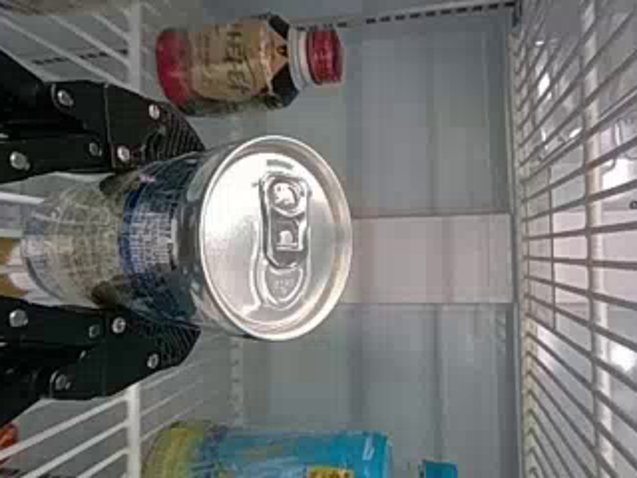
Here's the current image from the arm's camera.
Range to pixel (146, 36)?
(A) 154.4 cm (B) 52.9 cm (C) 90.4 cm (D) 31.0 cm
(D) 31.0 cm

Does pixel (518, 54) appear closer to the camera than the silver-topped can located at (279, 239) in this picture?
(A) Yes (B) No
(B) No

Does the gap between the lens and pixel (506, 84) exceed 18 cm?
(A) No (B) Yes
(B) Yes

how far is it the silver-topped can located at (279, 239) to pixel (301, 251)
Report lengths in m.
0.008 m.

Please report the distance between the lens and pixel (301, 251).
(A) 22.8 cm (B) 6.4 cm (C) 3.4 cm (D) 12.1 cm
(D) 12.1 cm

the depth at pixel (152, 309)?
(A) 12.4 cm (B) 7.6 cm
(A) 12.4 cm

